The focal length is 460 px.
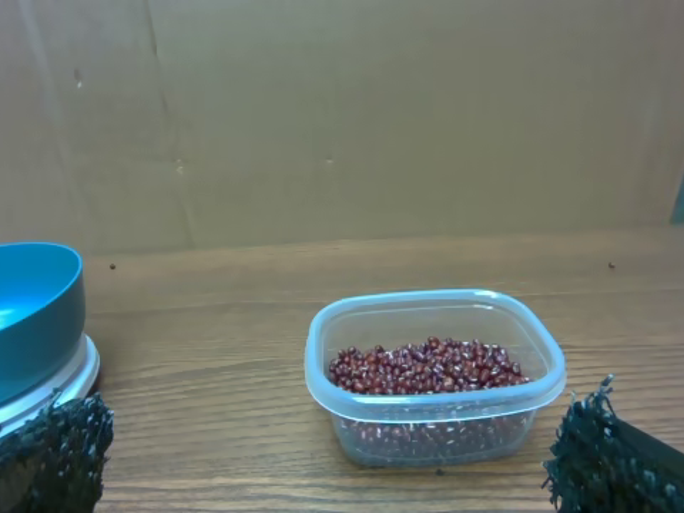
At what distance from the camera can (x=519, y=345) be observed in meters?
0.328

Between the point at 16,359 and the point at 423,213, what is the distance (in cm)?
47.2

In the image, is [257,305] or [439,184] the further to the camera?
[439,184]

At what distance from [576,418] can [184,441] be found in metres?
0.303

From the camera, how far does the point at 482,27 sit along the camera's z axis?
1.705 feet

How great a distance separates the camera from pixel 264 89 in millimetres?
545

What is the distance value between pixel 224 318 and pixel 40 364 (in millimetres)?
180

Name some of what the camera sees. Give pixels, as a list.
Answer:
- clear plastic tub (435, 378)

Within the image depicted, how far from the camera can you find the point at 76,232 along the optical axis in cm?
62.2

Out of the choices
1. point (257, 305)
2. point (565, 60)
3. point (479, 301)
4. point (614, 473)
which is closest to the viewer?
point (614, 473)

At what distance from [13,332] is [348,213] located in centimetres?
40.8

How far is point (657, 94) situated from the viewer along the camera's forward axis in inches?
21.98

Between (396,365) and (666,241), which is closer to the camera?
(396,365)

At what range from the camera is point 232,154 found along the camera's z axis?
0.580 metres

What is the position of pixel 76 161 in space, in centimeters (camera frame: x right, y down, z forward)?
(-33.6, -12.0, 57.9)

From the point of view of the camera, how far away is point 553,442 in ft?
1.028

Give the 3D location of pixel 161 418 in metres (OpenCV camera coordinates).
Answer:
(-0.137, 0.123, 0.351)

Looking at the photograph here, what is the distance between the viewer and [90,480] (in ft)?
0.289
